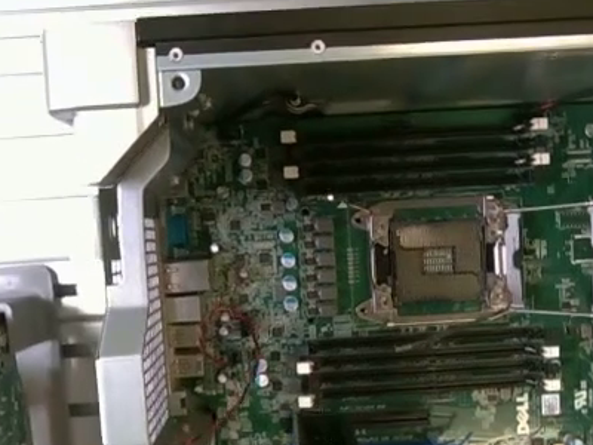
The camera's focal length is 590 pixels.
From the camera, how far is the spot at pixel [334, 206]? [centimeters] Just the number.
36.0

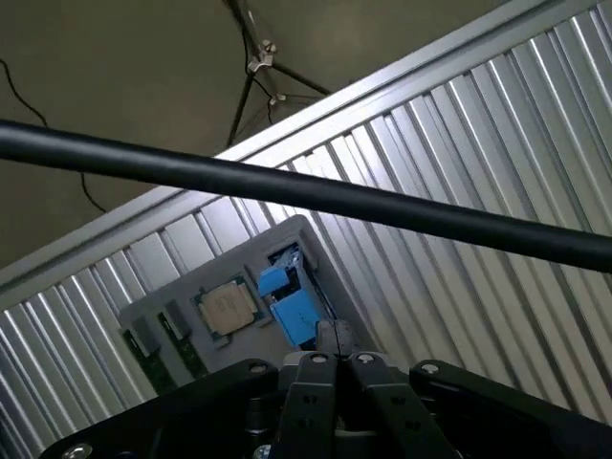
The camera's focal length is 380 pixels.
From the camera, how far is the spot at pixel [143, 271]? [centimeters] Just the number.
36.5

